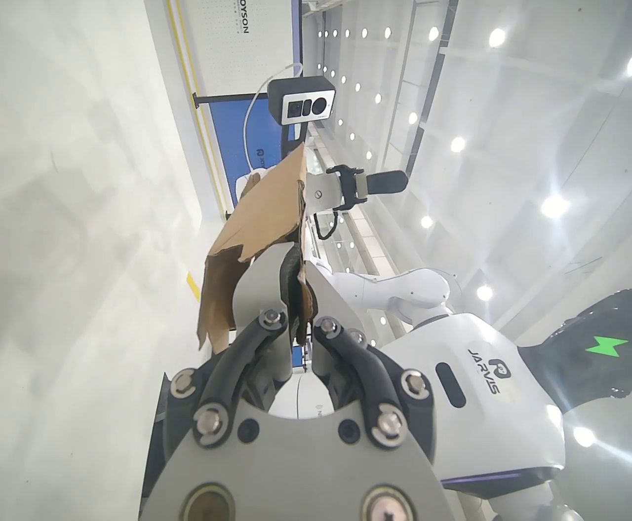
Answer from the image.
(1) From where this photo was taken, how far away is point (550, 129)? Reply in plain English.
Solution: Point (550, 129) appears at a camera distance of 2.85 meters.
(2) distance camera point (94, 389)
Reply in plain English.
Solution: The estimated depth of point (94, 389) from the camera is 0.21 meters.
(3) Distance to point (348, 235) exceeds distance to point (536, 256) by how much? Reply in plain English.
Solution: With point (536, 256) set to zero depth, point (348, 235) sits at 3.49 meters.
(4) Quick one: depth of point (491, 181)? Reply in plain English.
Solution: Point (491, 181) sits 3.78 meters from the camera.
